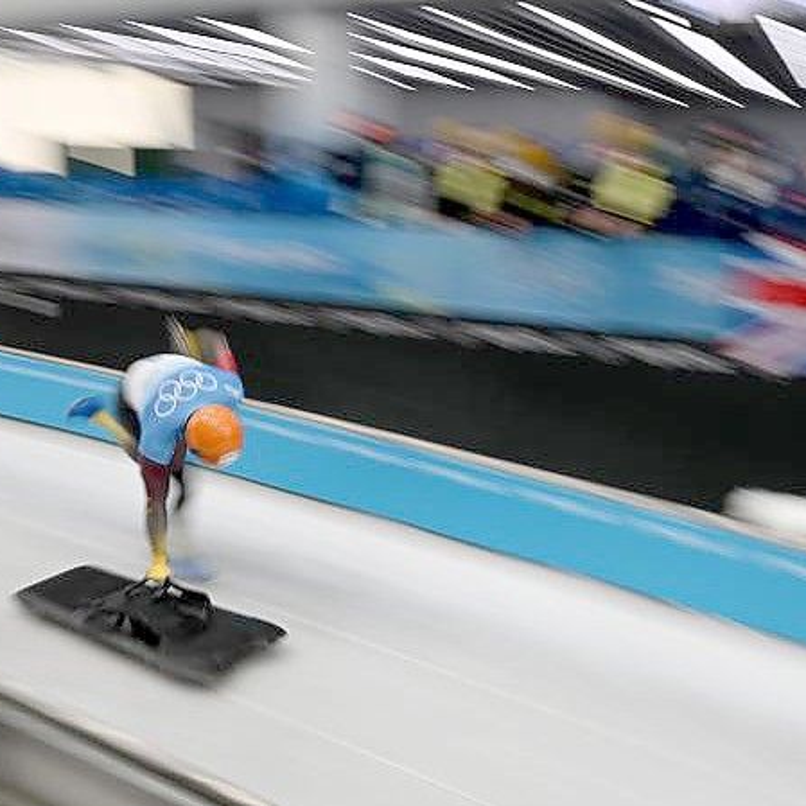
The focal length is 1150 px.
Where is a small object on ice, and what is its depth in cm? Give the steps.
Position in the image: (151, 622)
Endpoints: (20, 591), (264, 648)
Span in the image = sqrt((264 - 20)^2 + (648 - 591)^2) = 251 px
Actual span ≈ 93.0 cm
Distance = focal length * actual span / span in the image = 1150 * 93.0 / 251 = 426.1 cm
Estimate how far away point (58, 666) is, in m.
4.102
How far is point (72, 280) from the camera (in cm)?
605.7
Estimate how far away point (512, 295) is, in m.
4.664
